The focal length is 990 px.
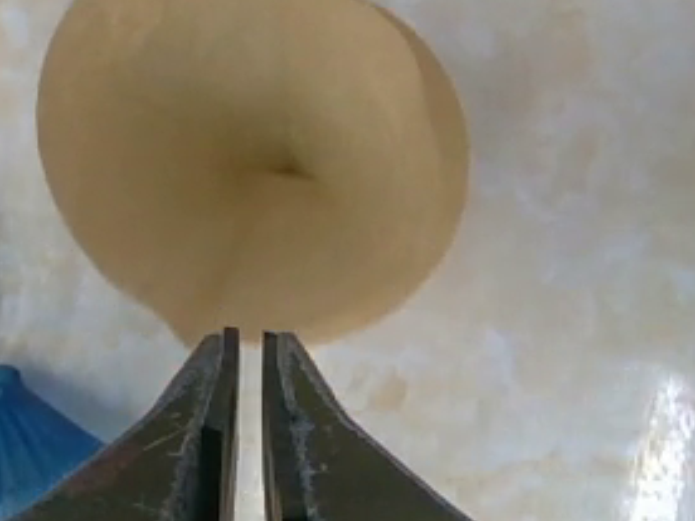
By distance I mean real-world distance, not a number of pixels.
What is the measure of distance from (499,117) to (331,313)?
0.588 feet

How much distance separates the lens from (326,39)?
0.261m

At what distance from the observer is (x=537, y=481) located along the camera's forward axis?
1.483 ft

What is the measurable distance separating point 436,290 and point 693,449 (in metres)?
0.131

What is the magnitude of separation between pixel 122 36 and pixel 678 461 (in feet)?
1.023

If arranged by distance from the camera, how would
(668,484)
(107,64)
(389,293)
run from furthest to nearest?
(668,484)
(389,293)
(107,64)

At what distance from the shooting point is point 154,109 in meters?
0.284

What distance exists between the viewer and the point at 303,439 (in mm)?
102

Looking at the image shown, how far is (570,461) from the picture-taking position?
1.479ft

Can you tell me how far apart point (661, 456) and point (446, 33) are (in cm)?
21.3

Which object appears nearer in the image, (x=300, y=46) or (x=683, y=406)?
(x=300, y=46)

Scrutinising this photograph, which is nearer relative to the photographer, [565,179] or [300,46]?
[300,46]

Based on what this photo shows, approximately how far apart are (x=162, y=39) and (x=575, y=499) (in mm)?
287

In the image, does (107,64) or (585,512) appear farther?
(585,512)

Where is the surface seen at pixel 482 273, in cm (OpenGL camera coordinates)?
(6.1, -0.5, -45.6)

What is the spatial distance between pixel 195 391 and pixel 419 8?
373 millimetres

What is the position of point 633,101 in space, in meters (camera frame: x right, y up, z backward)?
(0.128, 0.072, -0.452)

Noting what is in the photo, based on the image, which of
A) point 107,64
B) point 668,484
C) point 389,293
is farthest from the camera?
point 668,484

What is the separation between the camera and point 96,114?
264 millimetres

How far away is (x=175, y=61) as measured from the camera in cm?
28.3

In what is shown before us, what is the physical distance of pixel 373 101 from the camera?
263 mm

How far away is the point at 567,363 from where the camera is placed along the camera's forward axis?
452 mm

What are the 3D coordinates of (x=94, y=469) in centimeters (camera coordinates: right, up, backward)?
(-2.4, -1.9, -9.2)
